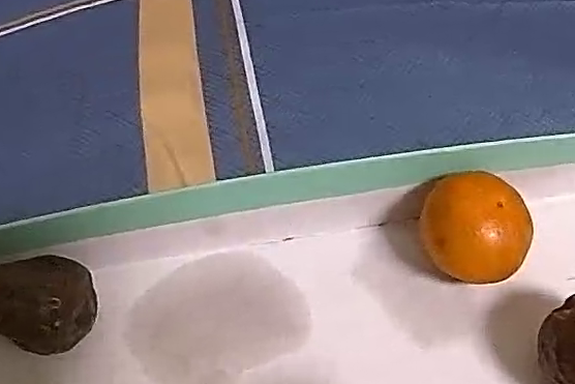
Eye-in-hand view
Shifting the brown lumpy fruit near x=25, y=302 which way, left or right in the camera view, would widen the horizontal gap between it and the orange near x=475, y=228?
left

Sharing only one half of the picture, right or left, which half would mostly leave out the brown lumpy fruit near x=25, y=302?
right

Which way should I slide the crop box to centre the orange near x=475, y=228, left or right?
right

